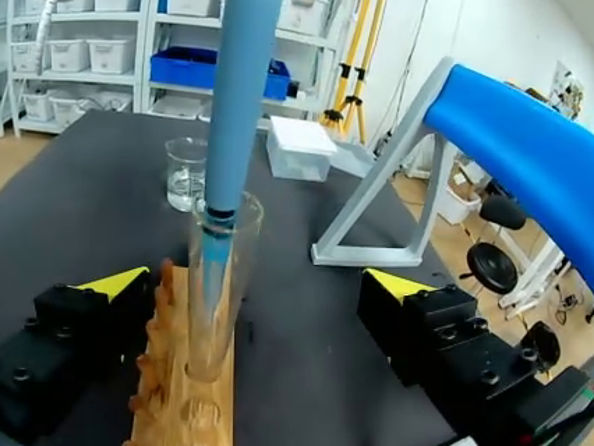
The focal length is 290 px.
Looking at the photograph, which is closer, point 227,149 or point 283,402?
point 227,149

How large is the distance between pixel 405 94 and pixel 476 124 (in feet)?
8.193

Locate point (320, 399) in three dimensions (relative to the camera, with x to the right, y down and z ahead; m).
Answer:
(0.026, 0.162, 0.233)

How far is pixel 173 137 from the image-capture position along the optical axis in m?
0.530

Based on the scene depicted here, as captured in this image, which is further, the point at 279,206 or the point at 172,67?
the point at 172,67

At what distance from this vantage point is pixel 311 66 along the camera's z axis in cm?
203.2

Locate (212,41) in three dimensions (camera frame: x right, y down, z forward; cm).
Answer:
(-61.0, -134.6, 182.2)

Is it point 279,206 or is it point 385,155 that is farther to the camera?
point 279,206

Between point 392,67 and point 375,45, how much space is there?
0.247 metres

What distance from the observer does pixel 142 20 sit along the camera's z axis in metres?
1.212

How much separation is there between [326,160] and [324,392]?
0.376 meters

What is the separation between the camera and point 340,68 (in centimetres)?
158.6

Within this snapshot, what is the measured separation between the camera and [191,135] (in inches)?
21.79

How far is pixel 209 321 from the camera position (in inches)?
4.14

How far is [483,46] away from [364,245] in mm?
2974

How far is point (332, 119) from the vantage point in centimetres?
164.1

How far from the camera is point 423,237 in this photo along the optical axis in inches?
14.61
